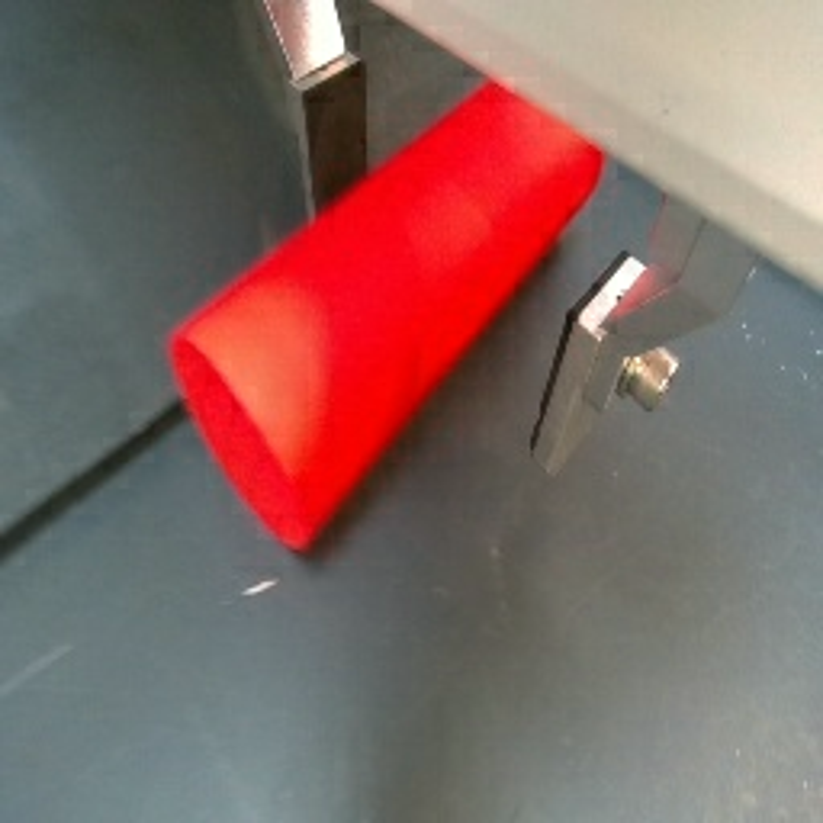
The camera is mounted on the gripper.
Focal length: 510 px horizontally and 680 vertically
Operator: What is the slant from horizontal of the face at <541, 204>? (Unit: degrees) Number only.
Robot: 63
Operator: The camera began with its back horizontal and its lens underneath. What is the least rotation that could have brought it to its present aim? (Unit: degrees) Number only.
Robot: 39
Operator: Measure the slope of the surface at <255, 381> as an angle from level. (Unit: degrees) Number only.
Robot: 27
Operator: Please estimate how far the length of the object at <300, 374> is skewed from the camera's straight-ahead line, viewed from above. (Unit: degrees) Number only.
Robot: 40
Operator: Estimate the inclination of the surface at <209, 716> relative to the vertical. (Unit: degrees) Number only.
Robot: 90
